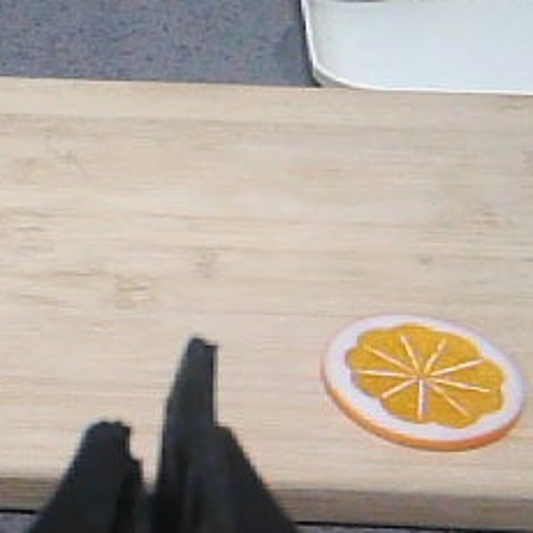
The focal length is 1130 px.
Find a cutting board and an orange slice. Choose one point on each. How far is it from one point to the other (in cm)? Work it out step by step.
Cutting board: at (47, 230), depth ≈ 40.8 cm
Orange slice: at (418, 381), depth ≈ 33.8 cm
Difference across the image ≈ 12.6 cm
Depth difference = 40.8 - 33.8 = 7.0 cm
Distance = √(difference across the image² + depth difference²) = √(12.6² + 7.0²) = 14.4 cm
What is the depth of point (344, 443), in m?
0.321
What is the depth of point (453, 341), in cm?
35.4
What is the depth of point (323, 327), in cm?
36.5
